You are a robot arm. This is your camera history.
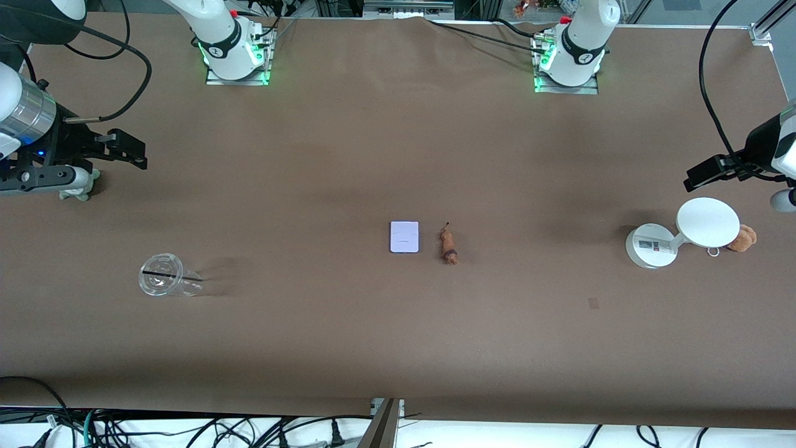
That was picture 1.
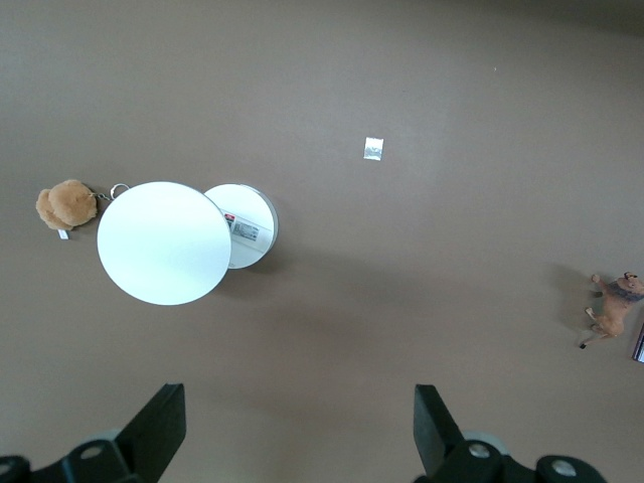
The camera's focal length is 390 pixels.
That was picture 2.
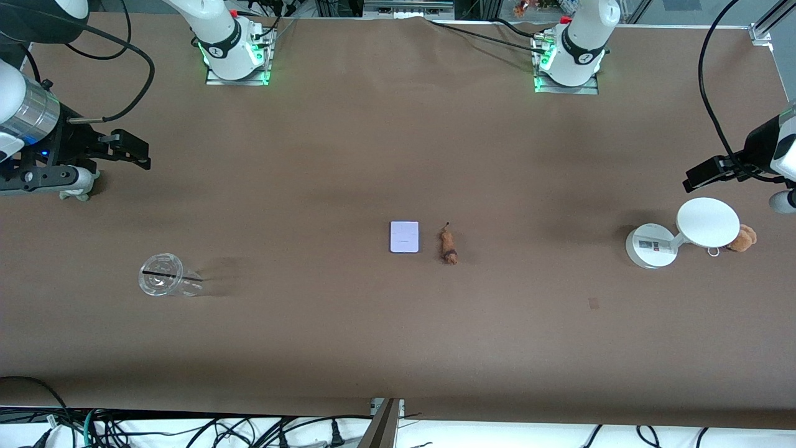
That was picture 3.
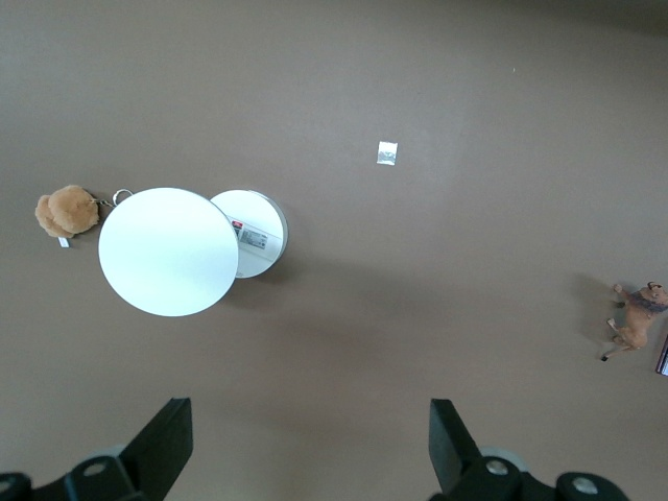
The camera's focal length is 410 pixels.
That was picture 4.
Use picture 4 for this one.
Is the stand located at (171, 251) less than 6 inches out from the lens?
No

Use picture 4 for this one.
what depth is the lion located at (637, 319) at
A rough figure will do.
21 inches

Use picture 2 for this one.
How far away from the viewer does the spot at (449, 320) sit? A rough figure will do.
23 inches

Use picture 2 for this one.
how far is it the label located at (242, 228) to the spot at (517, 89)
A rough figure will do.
17 inches

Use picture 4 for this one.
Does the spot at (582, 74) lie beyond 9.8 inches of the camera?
Yes

